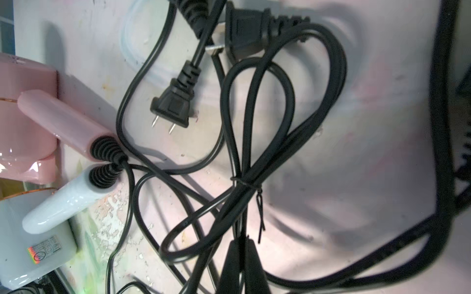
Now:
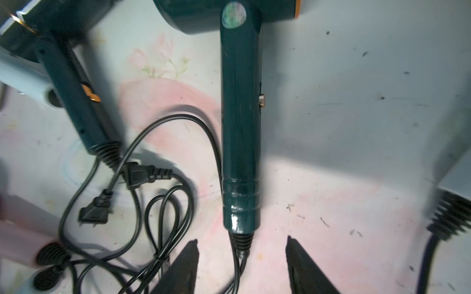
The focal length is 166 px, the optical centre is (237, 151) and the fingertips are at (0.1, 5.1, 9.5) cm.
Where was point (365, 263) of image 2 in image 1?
out of view
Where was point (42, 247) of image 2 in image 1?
[97, 136]
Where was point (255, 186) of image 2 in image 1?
out of view
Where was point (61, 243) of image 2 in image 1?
[118, 140]
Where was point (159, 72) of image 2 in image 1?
out of view
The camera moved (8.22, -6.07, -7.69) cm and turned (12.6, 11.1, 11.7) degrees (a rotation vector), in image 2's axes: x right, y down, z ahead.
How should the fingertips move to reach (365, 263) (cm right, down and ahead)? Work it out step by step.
Same point in image 1: out of view, so can't triangulate
Depth by eye: about 14.0 cm
Right of the camera: about 10.8 cm
Down from the camera: about 8.8 cm
Offset = (right, down, depth) - fingertips = (10.8, 8.8, 14.0) - (0.1, 5.1, 9.5) = (10.7, 3.7, 4.5) cm
If I closed now, would that point be between the fingertips? no
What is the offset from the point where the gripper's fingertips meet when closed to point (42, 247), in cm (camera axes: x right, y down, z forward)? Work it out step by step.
Same point in image 1: (97, 136)
Lens distortion: small, but non-square pixels can throw off triangulation
Depth by eye: about 20.1 cm
Right of the camera: about -23.8 cm
Down from the camera: about 10.8 cm
Offset = (right, down, depth) - fingertips = (-23.8, 10.8, 20.1) - (0.1, 5.1, 9.5) = (-23.9, 5.7, 10.6) cm
If I closed now, would that point be between the fingertips? no
